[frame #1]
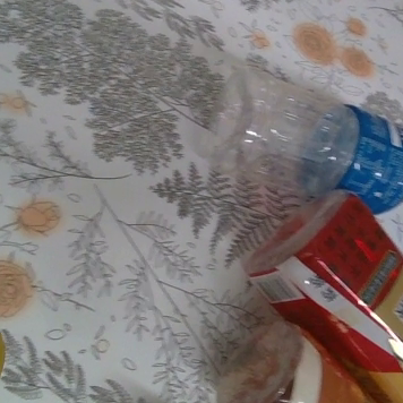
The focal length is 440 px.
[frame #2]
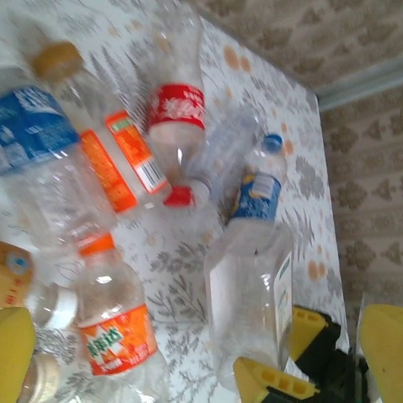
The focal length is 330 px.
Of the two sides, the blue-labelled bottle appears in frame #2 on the left.
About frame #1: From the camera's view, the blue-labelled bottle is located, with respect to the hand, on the right.
